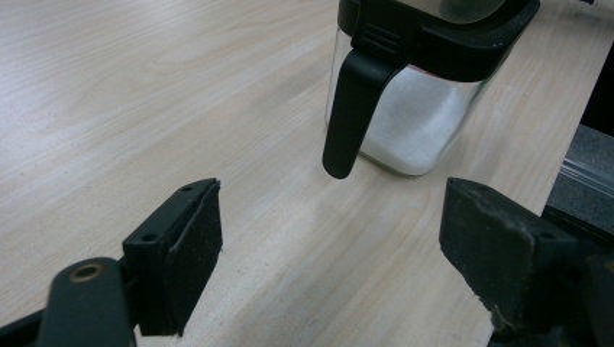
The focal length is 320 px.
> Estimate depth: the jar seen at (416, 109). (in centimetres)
14.7
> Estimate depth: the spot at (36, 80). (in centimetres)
21.1
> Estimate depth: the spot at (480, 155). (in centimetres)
19.5
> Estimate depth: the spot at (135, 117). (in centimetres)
19.6
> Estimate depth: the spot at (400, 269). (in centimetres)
14.8
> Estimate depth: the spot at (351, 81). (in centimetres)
12.1
